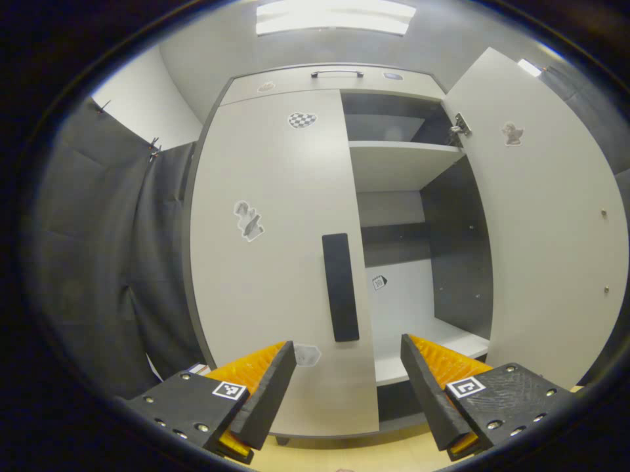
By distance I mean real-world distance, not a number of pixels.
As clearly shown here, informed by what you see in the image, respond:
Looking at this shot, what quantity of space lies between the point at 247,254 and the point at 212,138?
11.03 inches

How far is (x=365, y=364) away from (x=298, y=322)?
132 mm

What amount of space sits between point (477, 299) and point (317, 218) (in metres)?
0.393

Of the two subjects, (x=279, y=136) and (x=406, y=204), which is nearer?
(x=279, y=136)

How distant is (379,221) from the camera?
25.19 inches

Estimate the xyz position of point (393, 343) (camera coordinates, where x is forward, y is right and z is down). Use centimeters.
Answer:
(44.7, 19.2, 31.8)

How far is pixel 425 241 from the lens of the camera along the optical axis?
0.619 metres

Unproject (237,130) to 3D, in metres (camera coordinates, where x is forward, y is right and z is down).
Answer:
(0.347, -0.161, -0.233)

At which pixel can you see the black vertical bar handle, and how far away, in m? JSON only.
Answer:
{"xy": [340, 286], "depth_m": 0.251}

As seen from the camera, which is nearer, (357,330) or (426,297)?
(357,330)

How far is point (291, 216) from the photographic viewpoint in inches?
12.08

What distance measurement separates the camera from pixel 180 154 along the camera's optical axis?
2.965ft

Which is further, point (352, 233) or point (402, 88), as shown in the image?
point (402, 88)

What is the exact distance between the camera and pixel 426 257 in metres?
0.613

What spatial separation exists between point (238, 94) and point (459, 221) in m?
0.641

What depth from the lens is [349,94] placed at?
1.217 feet

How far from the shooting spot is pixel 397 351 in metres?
0.389

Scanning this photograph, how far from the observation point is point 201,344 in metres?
0.285
